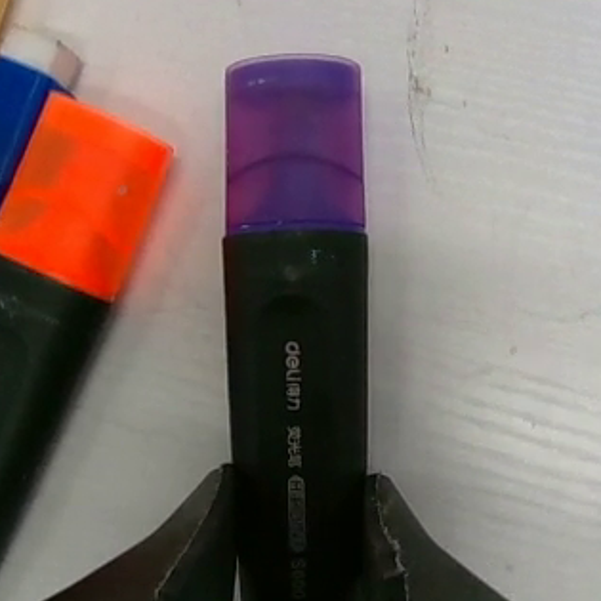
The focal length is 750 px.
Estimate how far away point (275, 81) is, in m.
0.13
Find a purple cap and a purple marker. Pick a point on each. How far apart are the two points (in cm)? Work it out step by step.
Purple cap: at (292, 103), depth: about 12.8 cm
Purple marker: at (298, 241), depth: about 12.9 cm
Difference in the image plane: about 2.3 cm
Depth difference = 12.9 - 12.8 = 0.1 cm
Total distance = sqrt(difference in the image plane^2 + depth difference^2) = sqrt(2.3^2 + 0.1^2) = 2.3 cm
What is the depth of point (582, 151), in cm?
14.6
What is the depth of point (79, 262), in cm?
13.7
